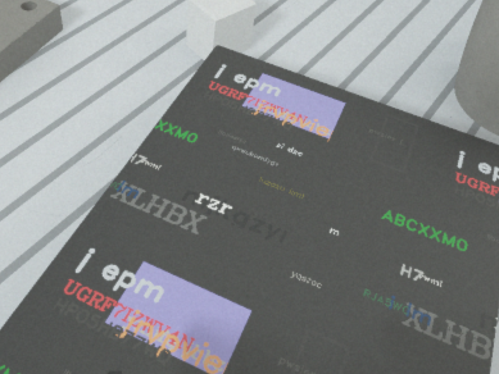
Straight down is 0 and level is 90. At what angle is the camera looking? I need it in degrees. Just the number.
38

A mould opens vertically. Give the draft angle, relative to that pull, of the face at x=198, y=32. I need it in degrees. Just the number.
0

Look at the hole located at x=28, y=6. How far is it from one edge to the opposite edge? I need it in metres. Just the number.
0.009

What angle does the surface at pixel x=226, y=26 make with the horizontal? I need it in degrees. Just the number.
90

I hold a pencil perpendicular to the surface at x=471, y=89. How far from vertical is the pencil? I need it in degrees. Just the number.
81

